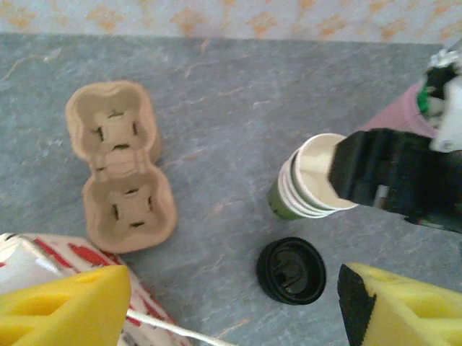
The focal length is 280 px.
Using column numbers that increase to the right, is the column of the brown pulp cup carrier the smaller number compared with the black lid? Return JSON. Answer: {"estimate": "yes"}
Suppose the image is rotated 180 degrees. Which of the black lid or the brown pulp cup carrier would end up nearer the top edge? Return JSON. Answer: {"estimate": "the black lid"}
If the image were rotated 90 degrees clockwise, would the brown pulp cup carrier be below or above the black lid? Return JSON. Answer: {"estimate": "above"}
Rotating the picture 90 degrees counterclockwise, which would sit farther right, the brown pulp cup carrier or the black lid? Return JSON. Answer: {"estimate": "the black lid"}
